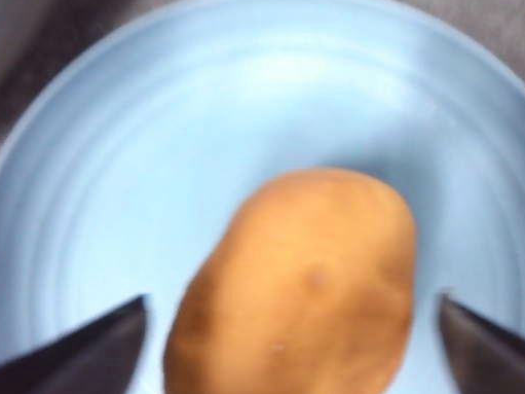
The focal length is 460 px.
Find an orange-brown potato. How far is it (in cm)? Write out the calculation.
Location: (289, 333)
Opposite edges: (177, 316), (411, 316)
Size in the image = 411 - 177 = 234 px
Actual size ≈ 5.8 cm
Distance from the camera = focal length · actual size / size in the image = 460 · 5.8 / 234 = 11.4 cm
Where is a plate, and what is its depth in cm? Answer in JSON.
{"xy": [236, 86], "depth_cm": 16.5}
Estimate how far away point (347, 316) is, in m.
0.106
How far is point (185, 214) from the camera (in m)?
0.165
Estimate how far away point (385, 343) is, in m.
0.109
